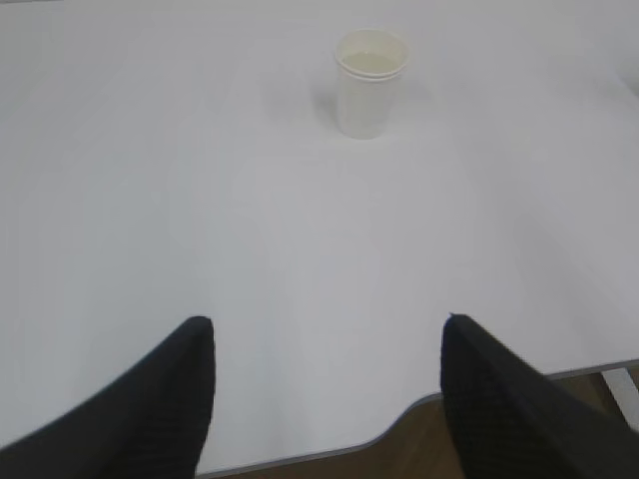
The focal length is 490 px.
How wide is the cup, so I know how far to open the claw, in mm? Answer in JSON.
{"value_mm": 53}
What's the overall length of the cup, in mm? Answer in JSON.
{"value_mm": 101}
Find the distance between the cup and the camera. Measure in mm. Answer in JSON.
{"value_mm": 473}
